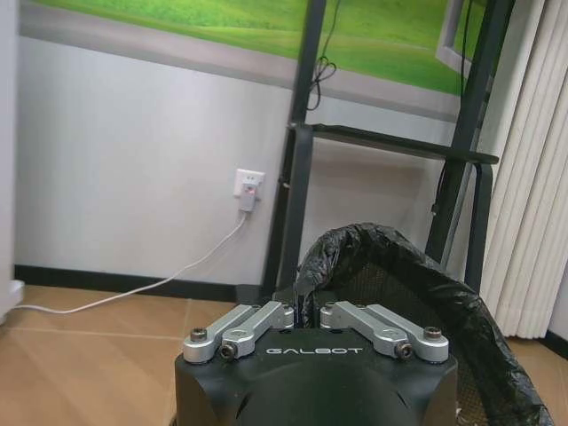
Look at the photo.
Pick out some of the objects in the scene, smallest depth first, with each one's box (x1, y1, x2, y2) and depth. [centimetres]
black metal stand: [261, 0, 513, 298], 82.4 cm
white curtain: [480, 0, 568, 338], 102.5 cm
black cable: [307, 0, 342, 111], 104.1 cm
black cable: [431, 0, 473, 215], 104.8 cm
white power adapter: [239, 183, 258, 212], 105.0 cm
white wall socket: [233, 169, 265, 200], 106.3 cm

